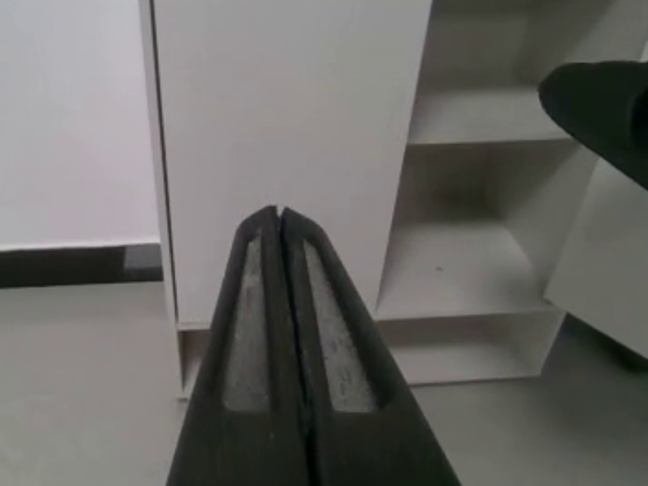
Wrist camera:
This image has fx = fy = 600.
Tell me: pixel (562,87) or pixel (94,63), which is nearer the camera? Pixel (562,87).
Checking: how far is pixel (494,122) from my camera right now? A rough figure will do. 671 mm.
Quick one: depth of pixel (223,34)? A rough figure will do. 462 mm.
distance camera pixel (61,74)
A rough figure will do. 677 mm.
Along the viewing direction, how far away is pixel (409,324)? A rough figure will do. 835 mm.
